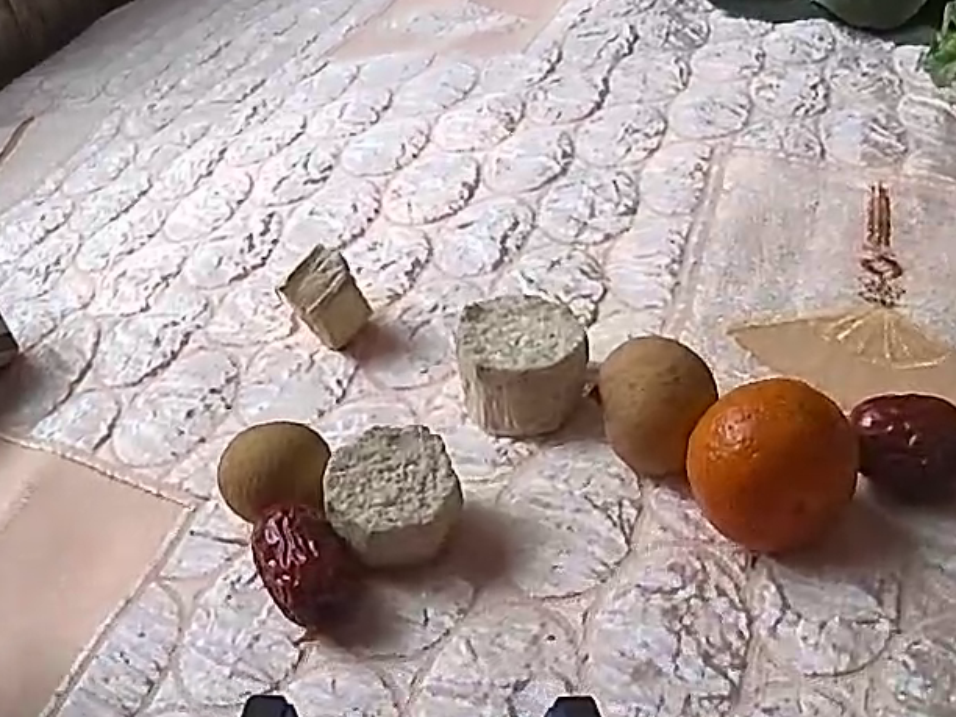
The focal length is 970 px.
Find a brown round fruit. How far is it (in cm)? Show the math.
Position in the image: (650, 386)
Endpoints: (622, 459), (677, 342)
Apparent size = √((677 - 622)² + (459 - 342)²) = 129 px
True size ≈ 2.7 cm
Distance from the camera = focal length × true size / apparent size = 970 × 2.7 / 129 = 20.3 cm
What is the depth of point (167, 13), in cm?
53.8
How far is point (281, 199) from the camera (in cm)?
32.0
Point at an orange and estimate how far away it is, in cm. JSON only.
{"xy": [772, 450], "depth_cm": 16.4}
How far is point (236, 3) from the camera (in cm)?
51.4
